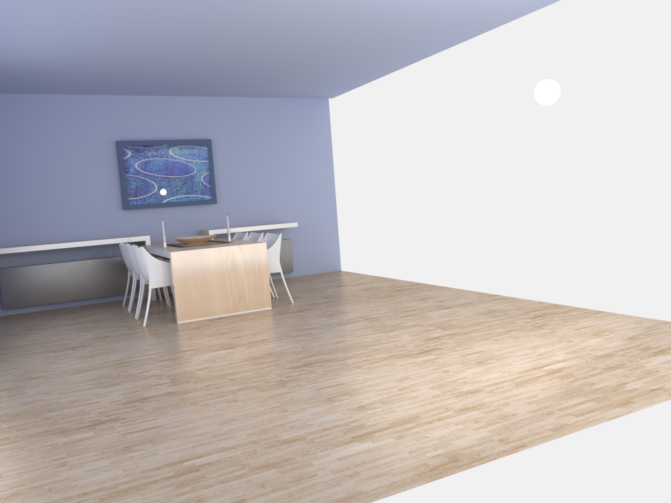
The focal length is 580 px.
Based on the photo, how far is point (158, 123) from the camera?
25.9ft

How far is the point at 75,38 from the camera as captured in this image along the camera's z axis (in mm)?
5149

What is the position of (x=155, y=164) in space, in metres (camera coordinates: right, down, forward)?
(-2.42, -1.18, 7.82)

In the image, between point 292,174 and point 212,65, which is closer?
point 212,65

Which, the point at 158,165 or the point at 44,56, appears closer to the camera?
the point at 44,56

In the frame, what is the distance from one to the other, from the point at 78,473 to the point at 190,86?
5.85m

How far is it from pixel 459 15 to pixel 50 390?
453 centimetres

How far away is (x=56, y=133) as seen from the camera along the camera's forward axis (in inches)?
289

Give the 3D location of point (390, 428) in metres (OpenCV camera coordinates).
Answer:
(0.26, 0.84, 2.76)

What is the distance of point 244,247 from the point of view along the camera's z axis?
19.9ft

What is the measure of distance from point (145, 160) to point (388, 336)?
4.72 meters

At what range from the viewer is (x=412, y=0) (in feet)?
15.8

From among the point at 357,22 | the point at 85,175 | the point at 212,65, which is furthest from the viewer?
the point at 85,175

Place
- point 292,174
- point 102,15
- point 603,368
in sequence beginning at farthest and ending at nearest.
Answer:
point 292,174 > point 102,15 > point 603,368

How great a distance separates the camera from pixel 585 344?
3.95 m

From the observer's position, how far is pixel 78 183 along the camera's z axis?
7.47m

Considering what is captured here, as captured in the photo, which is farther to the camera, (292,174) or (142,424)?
(292,174)

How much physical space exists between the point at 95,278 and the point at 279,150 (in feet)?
10.4

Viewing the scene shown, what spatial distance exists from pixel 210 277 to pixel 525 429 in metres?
3.96

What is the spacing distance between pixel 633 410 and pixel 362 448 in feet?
4.34

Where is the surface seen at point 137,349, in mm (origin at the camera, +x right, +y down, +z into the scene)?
(-1638, 809, 4801)

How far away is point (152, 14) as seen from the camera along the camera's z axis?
15.3 feet

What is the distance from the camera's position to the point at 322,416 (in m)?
2.99
